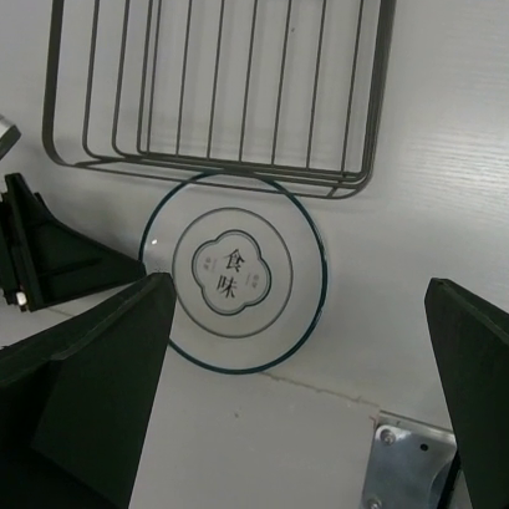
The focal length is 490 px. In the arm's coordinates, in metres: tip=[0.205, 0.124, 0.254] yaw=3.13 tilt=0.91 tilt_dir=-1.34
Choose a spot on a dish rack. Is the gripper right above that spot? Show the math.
Dish rack: pixel (212, 49)
Spot straight below the gripper: (393, 246)
Error right in the picture ≈ -0.160 m
Error up in the picture ≈ 0.177 m
Picture right, in the arm's axes = (cos(yaw), sin(yaw)) = (cos(3.13), sin(3.13)) = (-1.000, 0.012)
Picture up, in the arm's axes = (-sin(yaw), cos(yaw)) = (-0.012, -1.000)
Move = error right × picture right + error up × picture up = -0.160 × (-1.000, 0.012) + 0.177 × (-0.012, -1.000) = (0.158, -0.179) m
Goal = tip + move = (0.205, 0.124) + (0.158, -0.179) = (0.363, -0.055) m
Length of the move = √(0.158² + (-0.179)²) = 0.239 m
Lined up (within 0.02 m)? 0.239 ≥ 0.02, so no
